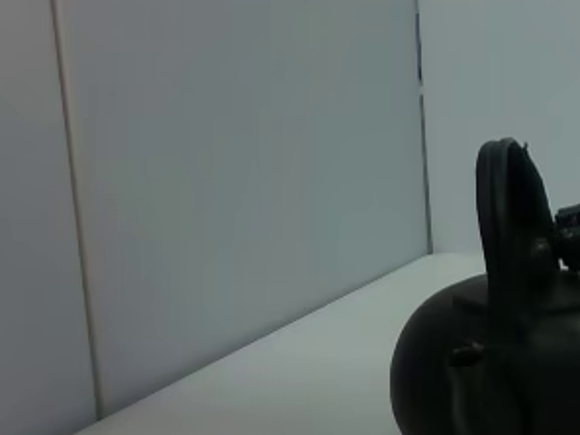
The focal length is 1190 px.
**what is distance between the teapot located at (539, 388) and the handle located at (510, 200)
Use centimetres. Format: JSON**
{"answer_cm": 8.2}

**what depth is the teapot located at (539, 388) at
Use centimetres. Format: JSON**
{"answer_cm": 48.1}

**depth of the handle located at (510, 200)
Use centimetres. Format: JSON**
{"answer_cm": 50.7}

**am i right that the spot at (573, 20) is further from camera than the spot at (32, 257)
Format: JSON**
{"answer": true}

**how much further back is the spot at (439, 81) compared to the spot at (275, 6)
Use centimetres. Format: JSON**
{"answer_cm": 16.9}

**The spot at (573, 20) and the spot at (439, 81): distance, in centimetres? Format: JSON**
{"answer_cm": 12.1}

